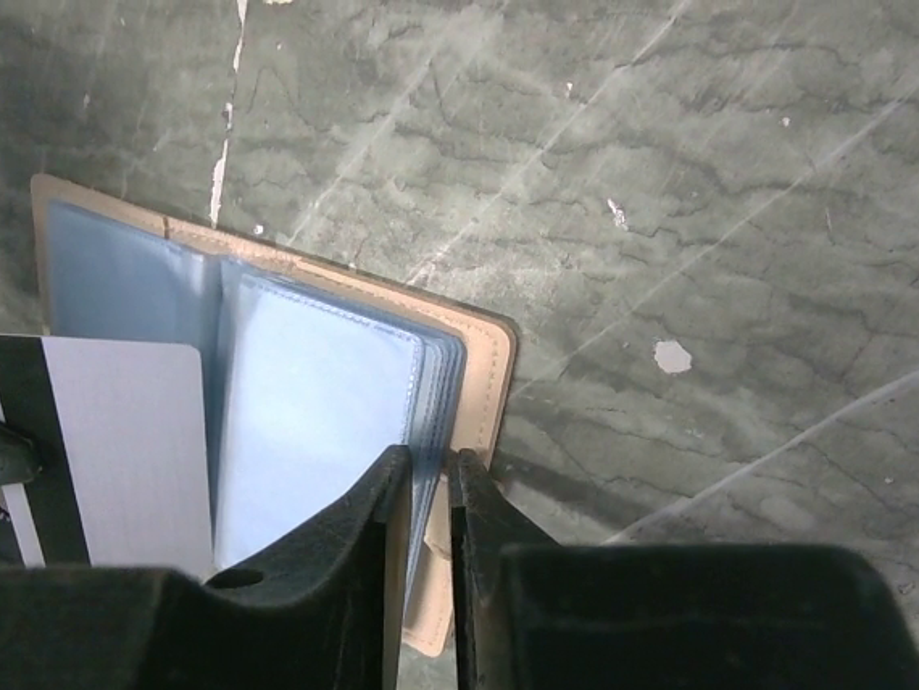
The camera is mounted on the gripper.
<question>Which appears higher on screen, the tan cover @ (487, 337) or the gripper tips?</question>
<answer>the tan cover @ (487, 337)</answer>
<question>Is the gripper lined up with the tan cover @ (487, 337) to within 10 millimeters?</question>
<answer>no</answer>
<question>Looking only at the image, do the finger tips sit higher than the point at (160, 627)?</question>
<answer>yes</answer>
